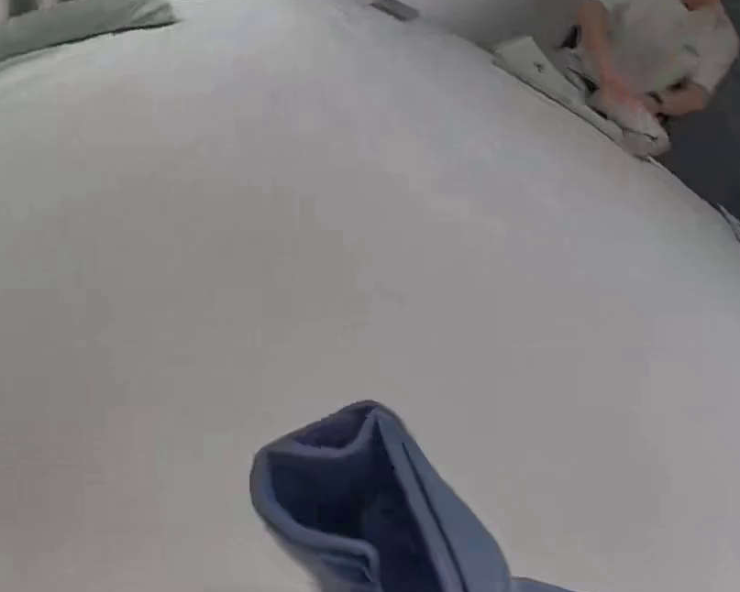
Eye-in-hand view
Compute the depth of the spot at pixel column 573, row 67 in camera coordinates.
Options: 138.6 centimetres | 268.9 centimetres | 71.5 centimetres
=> 138.6 centimetres
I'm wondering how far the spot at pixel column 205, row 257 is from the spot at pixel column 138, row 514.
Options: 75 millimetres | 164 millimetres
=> 164 millimetres
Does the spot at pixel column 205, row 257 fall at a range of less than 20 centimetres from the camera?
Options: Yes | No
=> No
